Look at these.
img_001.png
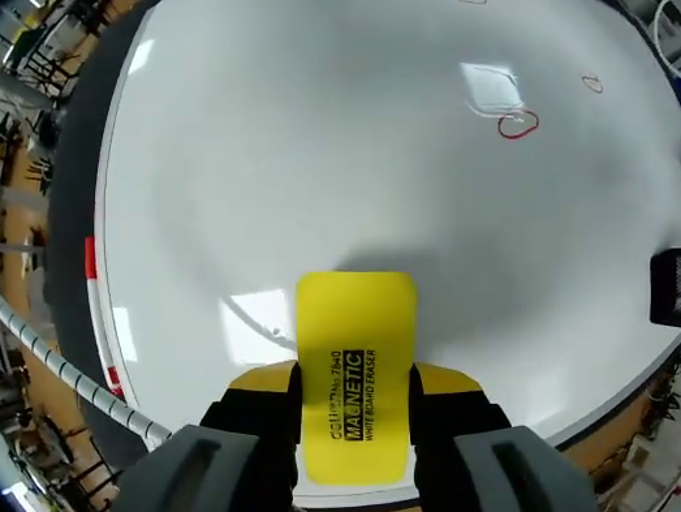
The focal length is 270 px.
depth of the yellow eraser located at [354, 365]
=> 0.095 m.
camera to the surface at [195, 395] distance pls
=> 0.161 m.
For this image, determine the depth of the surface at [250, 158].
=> 0.163 m.
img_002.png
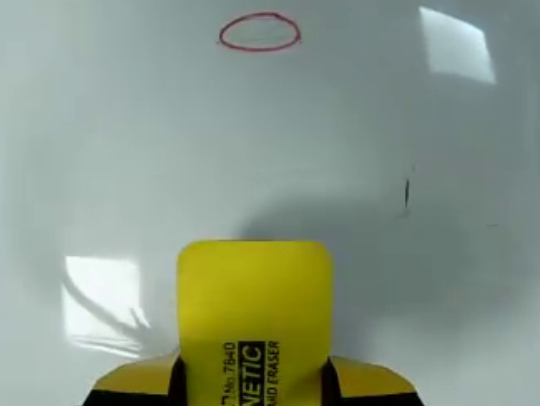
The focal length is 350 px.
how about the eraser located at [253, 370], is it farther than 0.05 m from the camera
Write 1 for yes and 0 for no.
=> 1
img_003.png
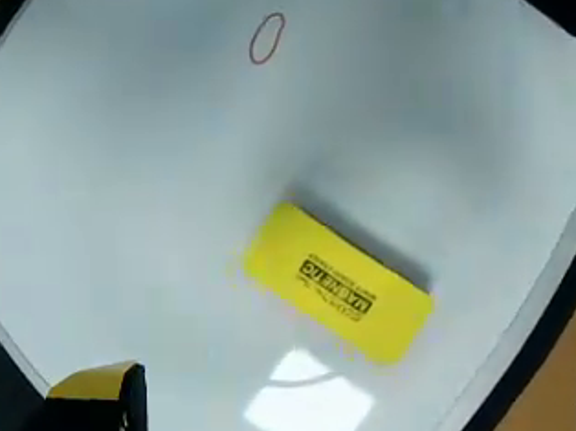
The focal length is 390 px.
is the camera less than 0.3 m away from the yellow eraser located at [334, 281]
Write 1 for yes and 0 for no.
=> 1
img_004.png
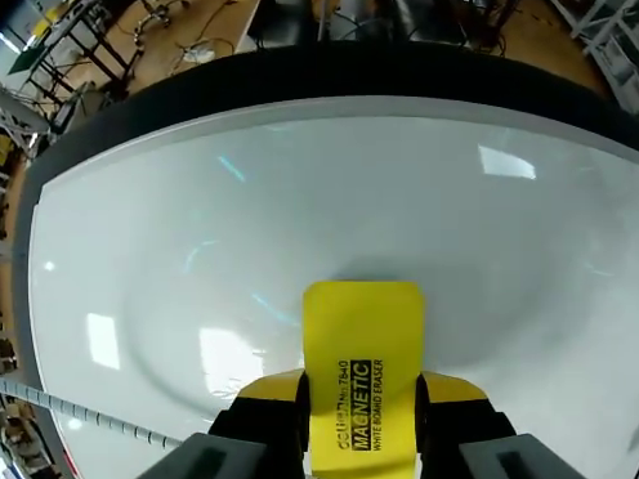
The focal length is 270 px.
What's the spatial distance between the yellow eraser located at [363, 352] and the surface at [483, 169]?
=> 0.119 m.
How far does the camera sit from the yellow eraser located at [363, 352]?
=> 0.090 m.
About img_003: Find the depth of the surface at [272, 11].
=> 0.266 m.
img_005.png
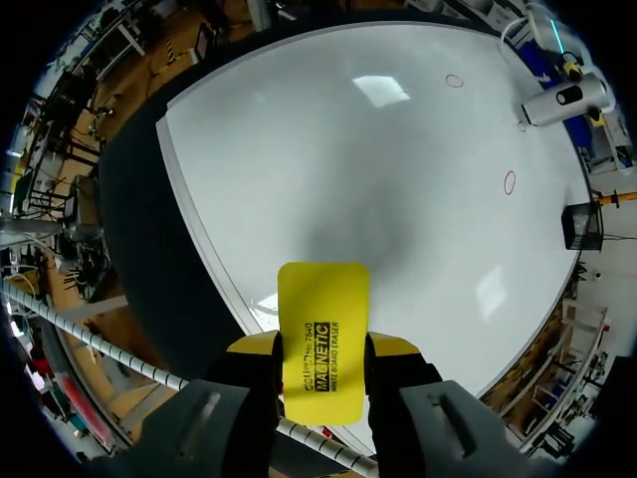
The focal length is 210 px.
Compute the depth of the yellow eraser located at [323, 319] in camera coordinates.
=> 0.095 m.
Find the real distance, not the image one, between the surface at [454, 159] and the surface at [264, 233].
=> 0.211 m.
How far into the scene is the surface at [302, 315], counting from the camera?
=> 0.096 m.
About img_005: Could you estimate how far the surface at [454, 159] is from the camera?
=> 0.184 m.
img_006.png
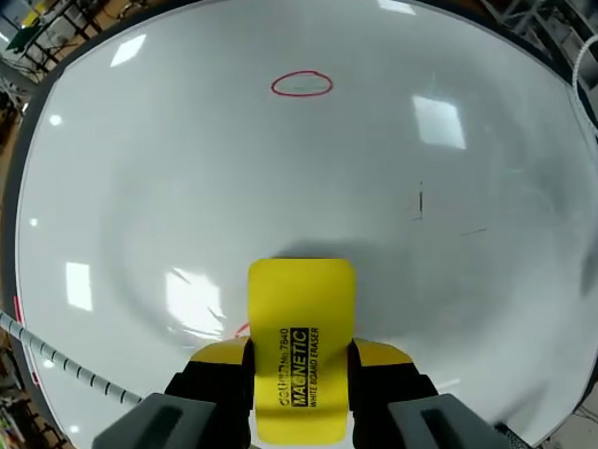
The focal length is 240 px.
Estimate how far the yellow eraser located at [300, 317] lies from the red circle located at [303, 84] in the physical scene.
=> 0.144 m.
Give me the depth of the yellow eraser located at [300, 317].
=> 0.093 m.
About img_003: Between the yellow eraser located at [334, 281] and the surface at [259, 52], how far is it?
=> 0.170 m.
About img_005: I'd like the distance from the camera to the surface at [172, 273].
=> 0.176 m.
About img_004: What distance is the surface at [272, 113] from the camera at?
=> 0.152 m.
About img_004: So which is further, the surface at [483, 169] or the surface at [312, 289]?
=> The surface at [483, 169].
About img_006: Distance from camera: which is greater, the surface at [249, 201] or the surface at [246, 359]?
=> The surface at [249, 201].
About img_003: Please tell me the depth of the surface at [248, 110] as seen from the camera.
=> 0.261 m.
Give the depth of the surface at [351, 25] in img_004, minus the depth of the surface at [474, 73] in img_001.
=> 0.556 m.
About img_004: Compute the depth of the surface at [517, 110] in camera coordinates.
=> 0.132 m.
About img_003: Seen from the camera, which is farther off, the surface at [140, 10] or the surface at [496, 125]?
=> The surface at [140, 10].
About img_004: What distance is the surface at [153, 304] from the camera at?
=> 0.145 m.
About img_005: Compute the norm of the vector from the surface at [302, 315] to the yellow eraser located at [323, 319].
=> 0.011 m.
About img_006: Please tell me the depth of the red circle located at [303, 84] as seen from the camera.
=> 0.145 m.
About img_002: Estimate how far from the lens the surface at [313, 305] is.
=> 0.099 m.
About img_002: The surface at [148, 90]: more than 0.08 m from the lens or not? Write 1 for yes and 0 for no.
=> 1
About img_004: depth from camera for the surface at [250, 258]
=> 0.140 m.
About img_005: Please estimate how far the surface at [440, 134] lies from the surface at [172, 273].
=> 0.324 m.
